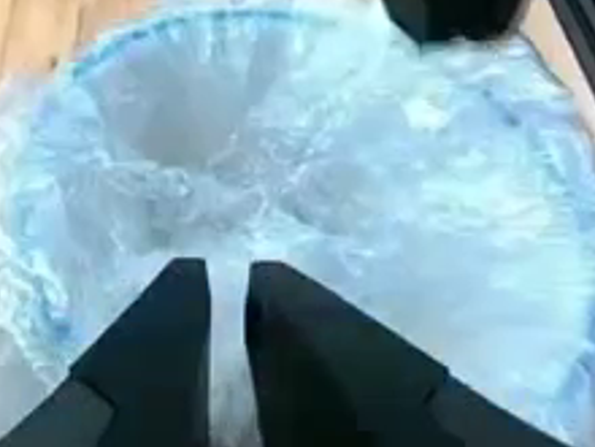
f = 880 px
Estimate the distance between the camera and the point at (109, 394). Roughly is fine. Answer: 0.07m.
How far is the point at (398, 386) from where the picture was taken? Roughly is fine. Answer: 0.08m.
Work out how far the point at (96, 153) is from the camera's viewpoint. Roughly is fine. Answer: 0.15m.
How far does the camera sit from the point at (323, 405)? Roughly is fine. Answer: 0.08m.
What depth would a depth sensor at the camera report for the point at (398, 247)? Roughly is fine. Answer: 0.16m.
